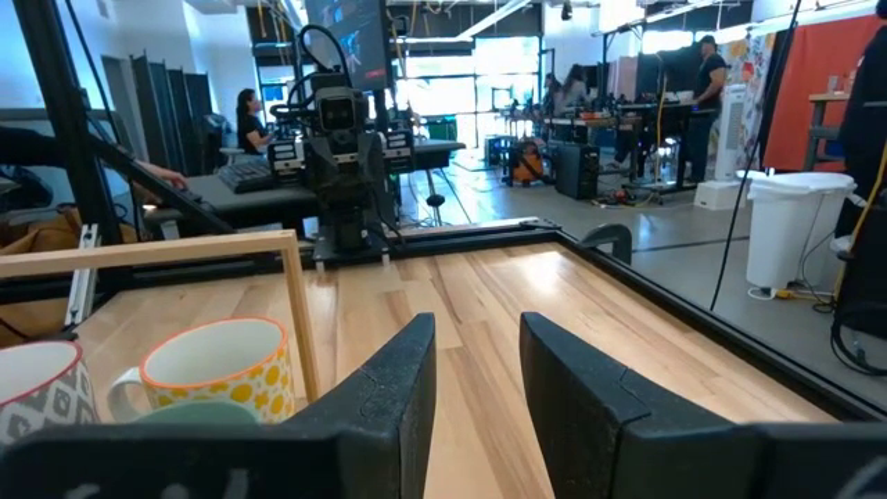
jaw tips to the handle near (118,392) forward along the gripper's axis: 13.0 cm.
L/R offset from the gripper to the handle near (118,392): Left by 20.9 cm.
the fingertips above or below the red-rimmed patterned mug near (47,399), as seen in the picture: Above.
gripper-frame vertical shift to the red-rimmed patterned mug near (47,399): Down by 11.4 cm.
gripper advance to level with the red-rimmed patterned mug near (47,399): 11.5 cm.
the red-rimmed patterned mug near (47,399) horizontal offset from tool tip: Left by 23.7 cm.
